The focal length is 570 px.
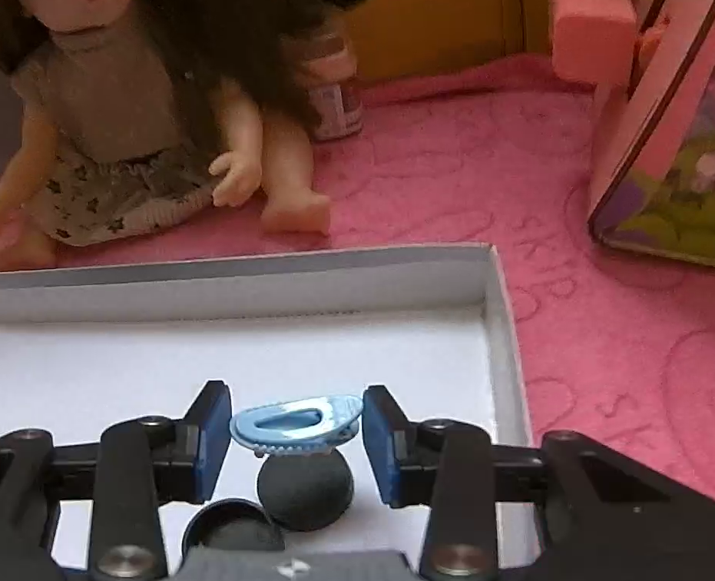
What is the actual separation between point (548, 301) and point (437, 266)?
5.4 centimetres

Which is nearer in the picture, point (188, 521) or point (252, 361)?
point (188, 521)

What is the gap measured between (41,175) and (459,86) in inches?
10.53

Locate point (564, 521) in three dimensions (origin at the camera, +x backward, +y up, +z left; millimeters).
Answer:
(-72, -32, -30)

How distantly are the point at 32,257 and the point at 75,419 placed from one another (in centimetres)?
11.6

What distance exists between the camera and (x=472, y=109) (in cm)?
34.1

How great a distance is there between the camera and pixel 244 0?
0.257 metres

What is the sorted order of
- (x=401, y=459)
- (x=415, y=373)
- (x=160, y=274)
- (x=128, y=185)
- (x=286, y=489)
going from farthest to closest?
(x=128, y=185), (x=160, y=274), (x=415, y=373), (x=286, y=489), (x=401, y=459)

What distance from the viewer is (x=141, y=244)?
0.299m

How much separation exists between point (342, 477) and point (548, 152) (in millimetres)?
210

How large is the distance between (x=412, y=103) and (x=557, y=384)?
0.217 meters

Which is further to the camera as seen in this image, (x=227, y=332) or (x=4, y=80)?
(x=4, y=80)

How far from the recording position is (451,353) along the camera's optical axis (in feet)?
0.731

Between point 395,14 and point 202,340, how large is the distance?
0.231 m

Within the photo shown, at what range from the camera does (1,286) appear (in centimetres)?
25.4

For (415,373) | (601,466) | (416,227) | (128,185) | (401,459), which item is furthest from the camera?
(128,185)

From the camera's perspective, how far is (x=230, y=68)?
0.271 m

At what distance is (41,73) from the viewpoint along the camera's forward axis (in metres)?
0.264

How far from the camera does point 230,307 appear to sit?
0.246 m

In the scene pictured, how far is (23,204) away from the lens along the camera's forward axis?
29.0 centimetres

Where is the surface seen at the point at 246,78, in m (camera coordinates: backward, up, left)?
(-0.276, 0.109, 0.055)

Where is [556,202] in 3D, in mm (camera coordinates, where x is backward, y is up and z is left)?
(-273, 43, -100)

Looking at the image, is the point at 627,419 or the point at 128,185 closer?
the point at 627,419
